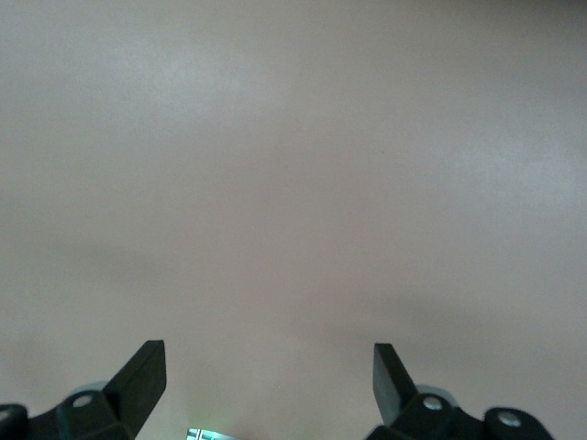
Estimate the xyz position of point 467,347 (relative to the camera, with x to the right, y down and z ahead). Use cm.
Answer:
(29.0, 21.4, 59.6)

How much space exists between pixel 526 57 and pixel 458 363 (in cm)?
50.0

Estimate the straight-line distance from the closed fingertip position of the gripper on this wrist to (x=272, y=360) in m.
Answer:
0.487

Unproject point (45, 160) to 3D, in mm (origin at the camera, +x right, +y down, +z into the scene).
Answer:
(-413, -100, 580)

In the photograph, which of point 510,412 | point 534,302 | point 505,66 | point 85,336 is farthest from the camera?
point 85,336

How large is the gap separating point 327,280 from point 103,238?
0.384 meters

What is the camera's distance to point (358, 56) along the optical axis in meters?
0.539

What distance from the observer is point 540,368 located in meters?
0.596

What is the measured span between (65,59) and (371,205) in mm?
538

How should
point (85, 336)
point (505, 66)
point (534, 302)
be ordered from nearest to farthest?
point (505, 66) → point (534, 302) → point (85, 336)

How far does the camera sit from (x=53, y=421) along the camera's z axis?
10.2 cm

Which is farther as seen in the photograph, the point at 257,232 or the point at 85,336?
the point at 85,336

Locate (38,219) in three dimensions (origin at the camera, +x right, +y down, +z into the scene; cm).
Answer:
(-43.6, -0.3, 59.5)

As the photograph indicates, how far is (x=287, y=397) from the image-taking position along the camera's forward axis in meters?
0.624

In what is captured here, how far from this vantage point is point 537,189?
0.555 m

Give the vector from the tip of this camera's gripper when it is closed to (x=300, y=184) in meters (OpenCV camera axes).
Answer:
(0.018, -0.119, 0.406)

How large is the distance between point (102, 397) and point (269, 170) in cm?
47.7

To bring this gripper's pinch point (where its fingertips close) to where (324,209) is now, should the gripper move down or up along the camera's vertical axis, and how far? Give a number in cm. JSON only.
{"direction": "up", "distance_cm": 7.9}

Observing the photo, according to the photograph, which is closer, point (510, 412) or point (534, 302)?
point (510, 412)

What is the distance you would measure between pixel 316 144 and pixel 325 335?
0.319m

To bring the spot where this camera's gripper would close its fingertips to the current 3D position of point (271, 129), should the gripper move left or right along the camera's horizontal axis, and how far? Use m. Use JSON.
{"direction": "left", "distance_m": 0.028}

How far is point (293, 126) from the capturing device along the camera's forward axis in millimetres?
558

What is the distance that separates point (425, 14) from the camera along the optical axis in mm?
527

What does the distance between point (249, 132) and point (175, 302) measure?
31.4 cm

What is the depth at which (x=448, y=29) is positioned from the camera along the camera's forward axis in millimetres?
529

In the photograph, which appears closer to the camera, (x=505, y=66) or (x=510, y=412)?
(x=510, y=412)

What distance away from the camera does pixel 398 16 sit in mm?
529
